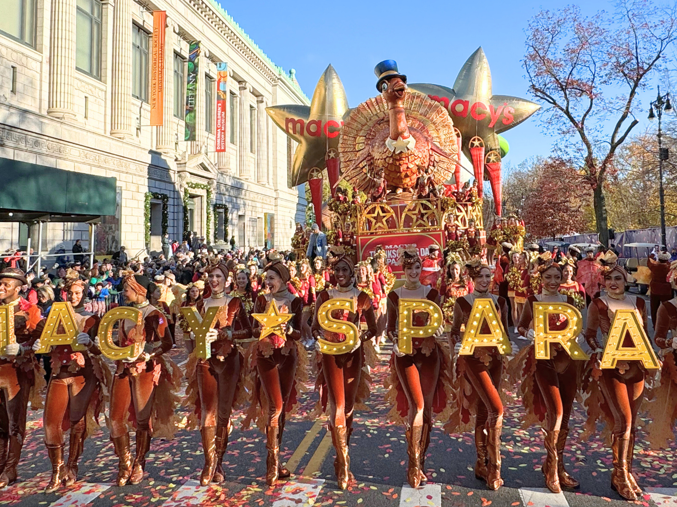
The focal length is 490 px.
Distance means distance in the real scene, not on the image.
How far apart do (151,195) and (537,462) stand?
84.0ft

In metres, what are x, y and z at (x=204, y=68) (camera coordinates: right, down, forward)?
(-8.85, -12.31, 33.25)

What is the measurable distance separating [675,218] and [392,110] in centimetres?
2465

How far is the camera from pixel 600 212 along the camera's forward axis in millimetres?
22874

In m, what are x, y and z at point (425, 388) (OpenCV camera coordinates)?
(0.80, 1.23, 4.38)

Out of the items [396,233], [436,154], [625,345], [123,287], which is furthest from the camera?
[436,154]

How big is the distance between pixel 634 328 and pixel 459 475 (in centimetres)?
204

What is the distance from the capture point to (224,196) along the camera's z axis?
35.9 m

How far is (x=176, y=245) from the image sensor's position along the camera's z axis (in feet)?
89.3

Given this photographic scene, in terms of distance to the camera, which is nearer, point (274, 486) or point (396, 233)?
point (274, 486)

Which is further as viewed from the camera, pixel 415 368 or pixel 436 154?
pixel 436 154

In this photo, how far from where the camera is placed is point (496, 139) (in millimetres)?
18636

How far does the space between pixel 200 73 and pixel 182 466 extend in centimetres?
3142

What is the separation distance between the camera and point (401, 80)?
11.9 m

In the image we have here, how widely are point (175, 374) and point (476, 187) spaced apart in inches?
429

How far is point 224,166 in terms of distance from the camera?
1455 inches

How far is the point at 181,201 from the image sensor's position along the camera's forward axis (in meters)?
30.0

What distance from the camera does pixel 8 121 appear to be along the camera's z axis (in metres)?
17.6

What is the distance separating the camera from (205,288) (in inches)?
222

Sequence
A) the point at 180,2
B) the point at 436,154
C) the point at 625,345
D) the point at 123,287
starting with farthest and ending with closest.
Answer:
the point at 180,2, the point at 436,154, the point at 123,287, the point at 625,345

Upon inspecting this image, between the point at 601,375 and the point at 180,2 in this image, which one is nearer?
the point at 601,375

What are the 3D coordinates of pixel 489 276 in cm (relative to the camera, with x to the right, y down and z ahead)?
(141, 22, 443)

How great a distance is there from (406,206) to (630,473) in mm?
9592
